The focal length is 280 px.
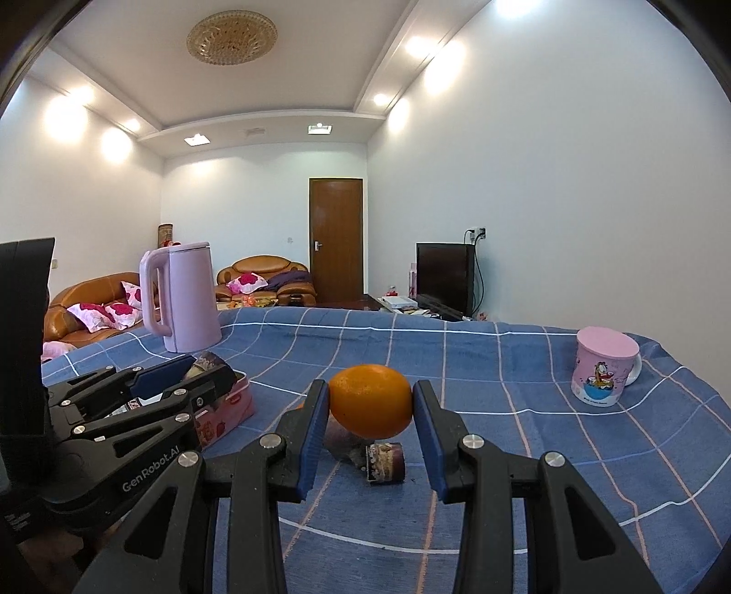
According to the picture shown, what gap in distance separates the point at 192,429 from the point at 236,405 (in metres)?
0.200

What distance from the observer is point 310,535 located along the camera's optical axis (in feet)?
0.483

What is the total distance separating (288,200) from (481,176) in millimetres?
3327

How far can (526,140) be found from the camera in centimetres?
107.9

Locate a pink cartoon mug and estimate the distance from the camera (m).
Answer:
(603, 370), 0.256 m

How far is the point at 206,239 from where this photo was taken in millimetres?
3797

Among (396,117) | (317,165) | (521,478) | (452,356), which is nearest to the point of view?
(521,478)

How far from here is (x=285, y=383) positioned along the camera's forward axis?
37.6 cm

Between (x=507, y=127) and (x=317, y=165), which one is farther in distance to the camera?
(x=317, y=165)

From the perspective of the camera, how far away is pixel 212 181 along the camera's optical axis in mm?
3636

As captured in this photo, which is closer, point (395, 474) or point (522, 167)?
point (395, 474)

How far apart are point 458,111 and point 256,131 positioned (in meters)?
3.083

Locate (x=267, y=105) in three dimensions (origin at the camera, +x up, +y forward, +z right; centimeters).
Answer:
(268.2, 268.7, -129.9)

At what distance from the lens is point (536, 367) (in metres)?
0.374

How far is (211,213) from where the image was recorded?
3.740 metres

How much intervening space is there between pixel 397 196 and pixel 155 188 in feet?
12.533

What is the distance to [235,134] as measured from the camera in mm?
3183

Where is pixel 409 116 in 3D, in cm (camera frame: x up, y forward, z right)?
(210.2, 242.7, 42.8)
